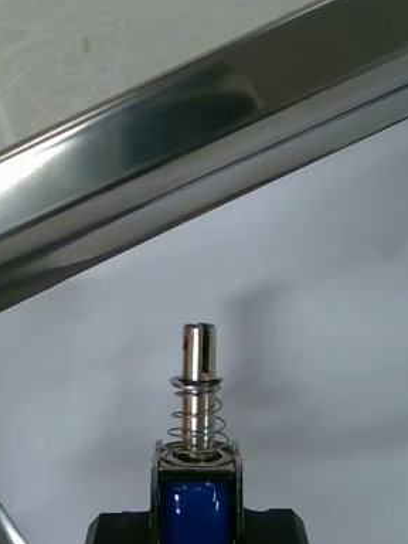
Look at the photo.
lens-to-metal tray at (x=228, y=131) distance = 83 millimeters
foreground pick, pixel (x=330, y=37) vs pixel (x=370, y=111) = Pixel (x=330, y=37)
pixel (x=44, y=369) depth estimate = 120 millimeters
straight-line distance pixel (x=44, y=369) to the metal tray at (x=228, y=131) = 68 millimeters
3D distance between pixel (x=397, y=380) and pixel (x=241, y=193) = 54 millimeters
